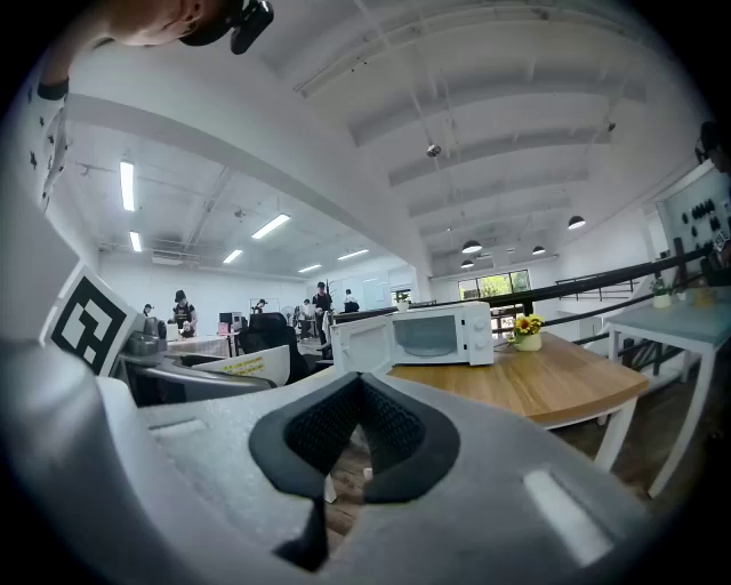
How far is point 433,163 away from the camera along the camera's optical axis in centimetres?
300.0

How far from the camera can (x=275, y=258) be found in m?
5.683

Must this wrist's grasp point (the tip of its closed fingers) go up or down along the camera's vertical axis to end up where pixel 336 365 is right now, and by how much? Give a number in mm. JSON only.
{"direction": "down", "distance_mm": 175}

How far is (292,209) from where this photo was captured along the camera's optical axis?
12.068 feet

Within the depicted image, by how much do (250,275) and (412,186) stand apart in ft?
18.866

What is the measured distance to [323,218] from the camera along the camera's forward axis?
4262mm

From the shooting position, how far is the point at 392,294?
5588 millimetres

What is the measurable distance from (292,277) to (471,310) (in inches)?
243.54

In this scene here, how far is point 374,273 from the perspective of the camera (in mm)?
5781

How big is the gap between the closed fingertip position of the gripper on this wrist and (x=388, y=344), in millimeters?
694

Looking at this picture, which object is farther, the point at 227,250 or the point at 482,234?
the point at 482,234

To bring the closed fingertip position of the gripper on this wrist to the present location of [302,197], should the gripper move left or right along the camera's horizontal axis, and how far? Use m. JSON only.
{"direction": "left", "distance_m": 0.607}

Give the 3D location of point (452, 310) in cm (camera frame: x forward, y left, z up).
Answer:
(67.0, -36.9, -8.3)

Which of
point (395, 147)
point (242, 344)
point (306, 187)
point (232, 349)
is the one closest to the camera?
point (242, 344)

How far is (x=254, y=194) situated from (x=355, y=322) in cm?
386.1

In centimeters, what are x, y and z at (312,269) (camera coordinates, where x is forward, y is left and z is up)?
(621.4, 191.9, 78.3)

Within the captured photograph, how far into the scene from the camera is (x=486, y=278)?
5.447 metres

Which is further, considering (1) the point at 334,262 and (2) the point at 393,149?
(1) the point at 334,262

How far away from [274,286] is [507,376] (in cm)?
674.2

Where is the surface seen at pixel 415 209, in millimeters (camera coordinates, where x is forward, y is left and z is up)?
(4560, -1452, 2300)

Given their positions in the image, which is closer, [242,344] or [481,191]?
[242,344]

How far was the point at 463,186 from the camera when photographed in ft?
11.927

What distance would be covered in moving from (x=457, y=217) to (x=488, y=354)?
5371 mm

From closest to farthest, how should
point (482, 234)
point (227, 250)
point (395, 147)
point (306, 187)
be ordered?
1. point (306, 187)
2. point (395, 147)
3. point (227, 250)
4. point (482, 234)

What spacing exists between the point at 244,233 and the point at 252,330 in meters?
4.311

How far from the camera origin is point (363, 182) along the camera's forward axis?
7.960 ft

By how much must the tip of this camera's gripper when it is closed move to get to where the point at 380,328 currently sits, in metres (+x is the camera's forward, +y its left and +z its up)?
(0.619, -0.078, -0.111)
